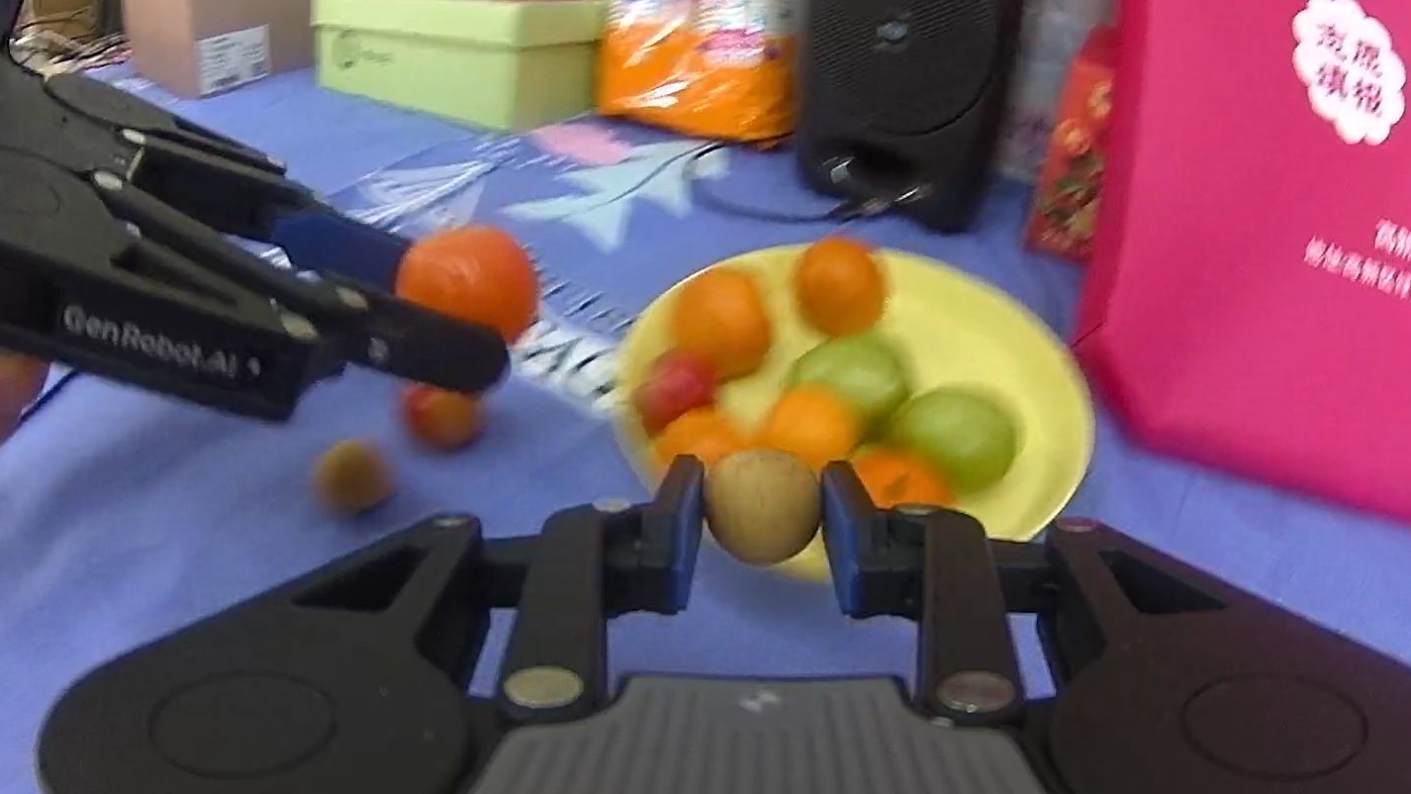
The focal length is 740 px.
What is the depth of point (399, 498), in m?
0.23
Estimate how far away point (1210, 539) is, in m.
0.23
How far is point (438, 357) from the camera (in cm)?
14.4
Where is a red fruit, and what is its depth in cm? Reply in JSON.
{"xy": [681, 382], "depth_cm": 26.0}
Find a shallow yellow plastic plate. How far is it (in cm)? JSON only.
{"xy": [956, 329], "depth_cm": 33.2}
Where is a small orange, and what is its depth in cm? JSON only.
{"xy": [840, 284], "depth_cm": 31.0}
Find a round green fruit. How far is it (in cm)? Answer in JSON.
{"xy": [956, 428], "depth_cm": 23.7}
